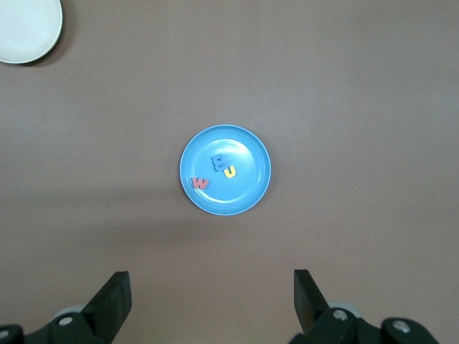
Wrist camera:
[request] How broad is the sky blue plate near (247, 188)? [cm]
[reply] 19.9 cm.
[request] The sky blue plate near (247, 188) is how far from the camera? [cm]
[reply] 62.5 cm.
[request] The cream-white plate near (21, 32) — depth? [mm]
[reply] 574 mm.
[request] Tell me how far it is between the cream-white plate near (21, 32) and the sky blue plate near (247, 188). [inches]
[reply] 22.8 in.
